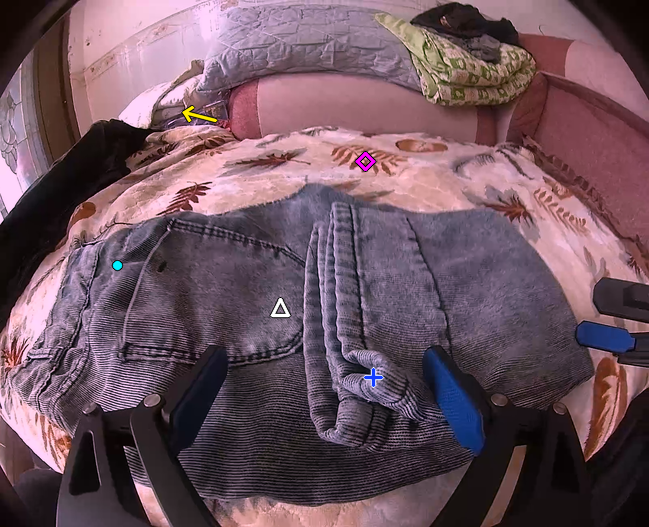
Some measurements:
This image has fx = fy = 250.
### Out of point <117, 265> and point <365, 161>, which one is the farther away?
Looks like point <365, 161>.

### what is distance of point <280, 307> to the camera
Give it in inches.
The depth is 5.7 inches.

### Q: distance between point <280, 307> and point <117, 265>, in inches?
Roughly 4.7 inches.

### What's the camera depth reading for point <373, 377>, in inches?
The camera is 3.7 inches from point <373, 377>.

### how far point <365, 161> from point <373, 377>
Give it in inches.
It's about 13.6 inches.

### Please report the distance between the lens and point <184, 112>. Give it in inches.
Somewhere near 20.0 inches.

